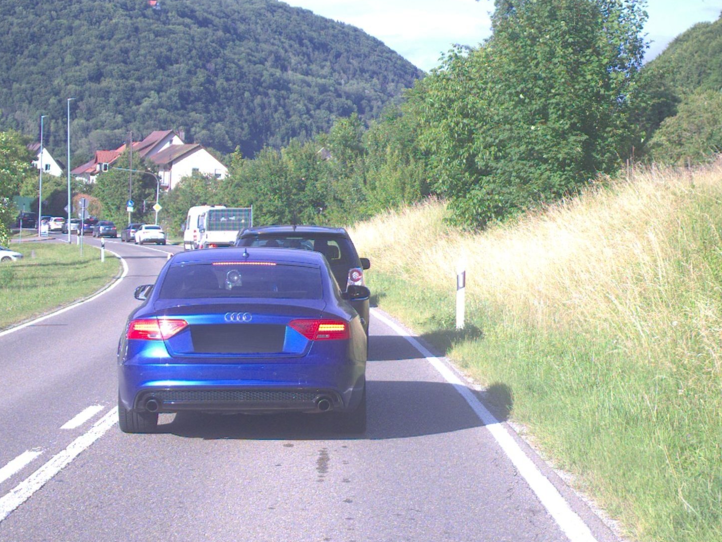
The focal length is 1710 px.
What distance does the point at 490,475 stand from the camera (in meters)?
10.8

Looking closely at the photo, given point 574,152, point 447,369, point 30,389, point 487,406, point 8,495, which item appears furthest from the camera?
point 574,152

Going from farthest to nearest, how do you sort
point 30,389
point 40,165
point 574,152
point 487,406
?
point 40,165 > point 574,152 > point 30,389 > point 487,406

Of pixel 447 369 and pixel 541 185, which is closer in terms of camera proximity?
pixel 447 369

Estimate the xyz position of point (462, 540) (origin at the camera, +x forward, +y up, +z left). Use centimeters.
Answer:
(855, -134, -51)

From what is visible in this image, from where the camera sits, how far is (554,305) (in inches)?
902

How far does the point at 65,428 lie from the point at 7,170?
6577 centimetres

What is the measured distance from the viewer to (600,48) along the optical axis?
4595 cm

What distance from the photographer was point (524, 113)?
152 feet

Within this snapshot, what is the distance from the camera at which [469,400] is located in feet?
51.3

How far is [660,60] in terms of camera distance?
47.8 m

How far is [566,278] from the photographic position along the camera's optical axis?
27.9m

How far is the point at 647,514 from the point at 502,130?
38.7 meters

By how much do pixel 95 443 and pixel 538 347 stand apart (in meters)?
7.45

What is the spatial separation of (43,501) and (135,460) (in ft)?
6.01

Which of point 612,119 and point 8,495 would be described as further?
point 612,119

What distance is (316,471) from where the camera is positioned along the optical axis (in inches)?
432

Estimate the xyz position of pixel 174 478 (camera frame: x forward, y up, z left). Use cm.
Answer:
(1057, -127, 115)

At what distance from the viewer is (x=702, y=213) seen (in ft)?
95.2

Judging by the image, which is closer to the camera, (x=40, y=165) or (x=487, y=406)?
(x=487, y=406)

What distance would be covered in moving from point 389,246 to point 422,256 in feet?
23.3

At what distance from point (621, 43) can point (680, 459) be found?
3592 centimetres

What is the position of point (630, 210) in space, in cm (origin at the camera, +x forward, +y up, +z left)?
(3655, 130, -580)
